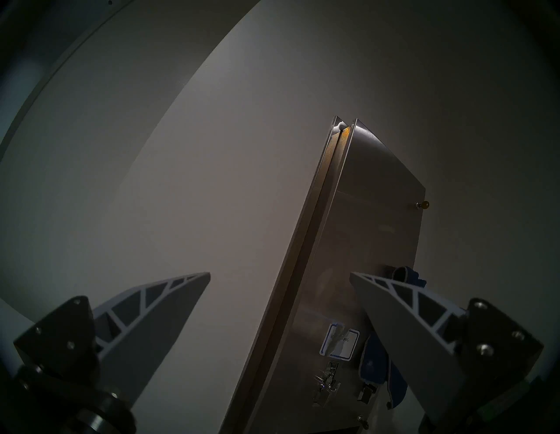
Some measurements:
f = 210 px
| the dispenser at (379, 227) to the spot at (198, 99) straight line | 16.5 in |
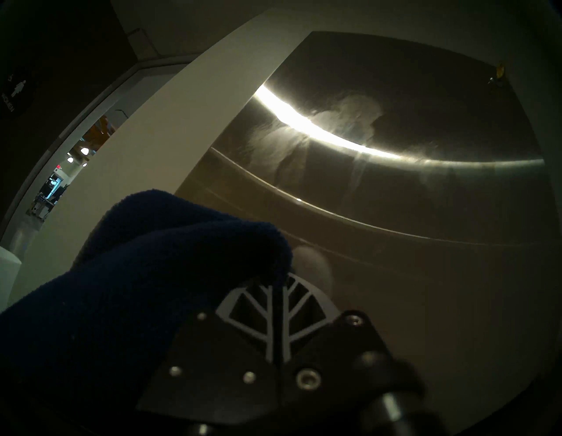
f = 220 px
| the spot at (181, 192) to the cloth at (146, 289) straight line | 4.2 in |
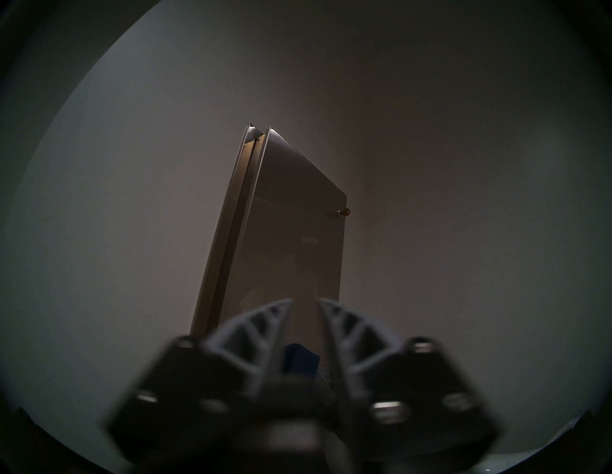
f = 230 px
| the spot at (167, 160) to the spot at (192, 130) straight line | 3.0 in |
